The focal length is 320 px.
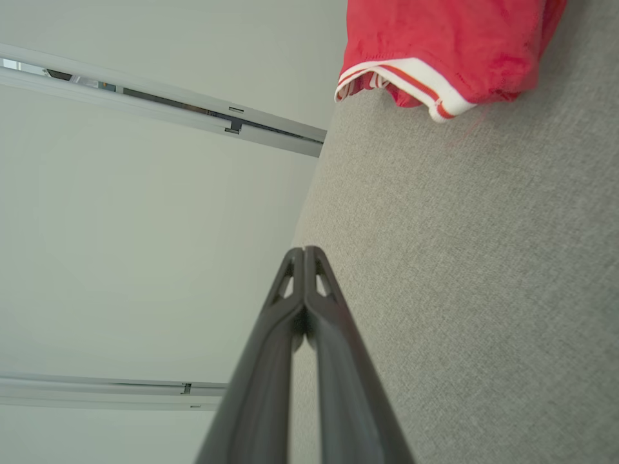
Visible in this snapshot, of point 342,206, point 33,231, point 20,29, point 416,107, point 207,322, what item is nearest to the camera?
point 416,107

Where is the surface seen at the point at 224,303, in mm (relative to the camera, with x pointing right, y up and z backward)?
(-286, -241, -1051)

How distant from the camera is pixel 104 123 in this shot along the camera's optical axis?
0.729m

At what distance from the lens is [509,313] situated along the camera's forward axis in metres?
0.157

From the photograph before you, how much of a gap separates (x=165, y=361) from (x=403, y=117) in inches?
47.37

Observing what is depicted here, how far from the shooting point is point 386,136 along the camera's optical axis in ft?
0.921

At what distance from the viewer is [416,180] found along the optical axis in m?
0.232

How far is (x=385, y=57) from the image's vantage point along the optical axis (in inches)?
8.51

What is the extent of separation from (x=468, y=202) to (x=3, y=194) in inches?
41.90

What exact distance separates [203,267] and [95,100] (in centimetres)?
52.8

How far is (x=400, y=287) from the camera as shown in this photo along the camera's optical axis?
0.229 metres

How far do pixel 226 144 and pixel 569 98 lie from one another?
0.757m

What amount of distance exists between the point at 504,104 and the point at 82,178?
3.036 ft

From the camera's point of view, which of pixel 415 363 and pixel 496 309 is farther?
pixel 415 363

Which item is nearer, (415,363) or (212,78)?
(415,363)

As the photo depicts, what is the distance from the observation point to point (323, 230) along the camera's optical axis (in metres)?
0.384

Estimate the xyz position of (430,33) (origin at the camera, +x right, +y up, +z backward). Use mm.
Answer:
(67, 110, -176)

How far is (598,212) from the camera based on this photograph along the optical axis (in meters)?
0.129

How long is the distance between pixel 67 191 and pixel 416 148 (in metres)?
0.907

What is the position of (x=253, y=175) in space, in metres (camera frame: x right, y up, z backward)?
(-0.155, 0.154, -0.856)

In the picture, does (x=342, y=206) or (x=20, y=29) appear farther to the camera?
(x=20, y=29)

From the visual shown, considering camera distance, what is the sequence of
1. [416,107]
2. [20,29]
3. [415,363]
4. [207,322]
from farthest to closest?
[207,322] > [20,29] > [416,107] > [415,363]

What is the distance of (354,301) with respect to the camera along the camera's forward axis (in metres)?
0.282
